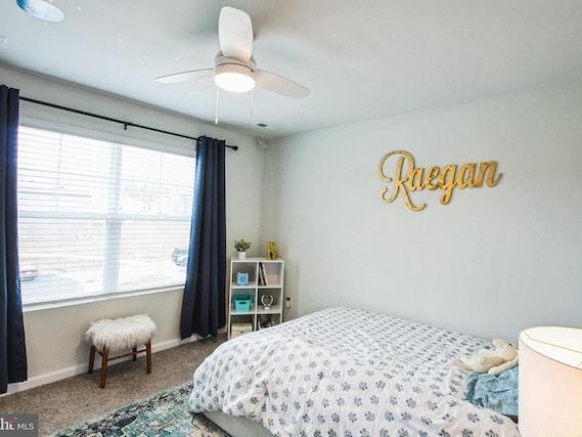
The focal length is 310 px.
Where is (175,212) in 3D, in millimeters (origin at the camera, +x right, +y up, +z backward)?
(-1258, 67, -3367)

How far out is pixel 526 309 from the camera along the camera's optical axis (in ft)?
7.56

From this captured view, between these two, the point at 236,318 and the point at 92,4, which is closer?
the point at 92,4

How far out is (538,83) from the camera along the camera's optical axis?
86.7 inches

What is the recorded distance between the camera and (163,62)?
84.3 inches

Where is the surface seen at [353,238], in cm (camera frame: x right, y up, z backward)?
(67, -22, -330)

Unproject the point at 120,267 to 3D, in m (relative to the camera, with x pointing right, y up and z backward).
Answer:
(-1.64, -0.47, -2.97)

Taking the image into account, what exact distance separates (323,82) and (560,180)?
1.87 metres

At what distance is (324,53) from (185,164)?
2093 millimetres

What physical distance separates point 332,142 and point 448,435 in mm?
2835

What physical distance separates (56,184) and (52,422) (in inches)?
68.8

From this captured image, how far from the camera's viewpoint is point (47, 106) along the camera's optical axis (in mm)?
2511

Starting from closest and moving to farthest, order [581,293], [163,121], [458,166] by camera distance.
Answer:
[581,293], [458,166], [163,121]

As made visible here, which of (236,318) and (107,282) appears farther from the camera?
(236,318)

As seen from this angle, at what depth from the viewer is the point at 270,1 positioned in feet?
4.81

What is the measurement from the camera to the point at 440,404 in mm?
1420

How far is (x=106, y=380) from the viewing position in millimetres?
2588

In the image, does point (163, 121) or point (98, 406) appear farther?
point (163, 121)

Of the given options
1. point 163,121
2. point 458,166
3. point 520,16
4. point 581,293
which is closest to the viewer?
point 520,16

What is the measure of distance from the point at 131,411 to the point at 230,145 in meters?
2.84

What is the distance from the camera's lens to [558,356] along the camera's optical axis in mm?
904

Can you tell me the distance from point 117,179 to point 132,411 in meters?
1.96

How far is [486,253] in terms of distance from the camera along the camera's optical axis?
8.20 ft
